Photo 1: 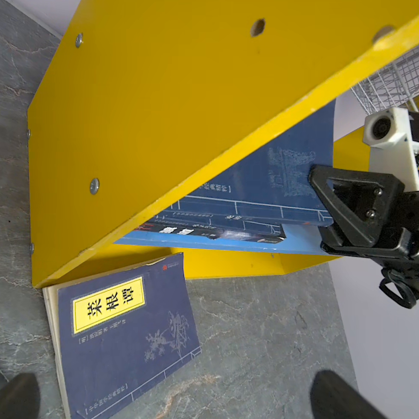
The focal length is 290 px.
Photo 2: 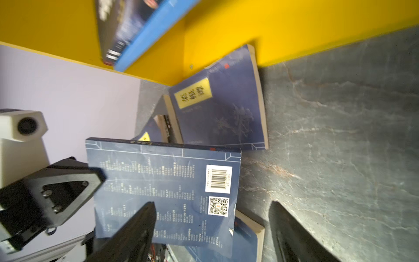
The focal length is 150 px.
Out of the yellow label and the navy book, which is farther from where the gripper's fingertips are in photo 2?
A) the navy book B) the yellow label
B
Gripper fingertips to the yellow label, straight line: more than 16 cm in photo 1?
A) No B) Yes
B
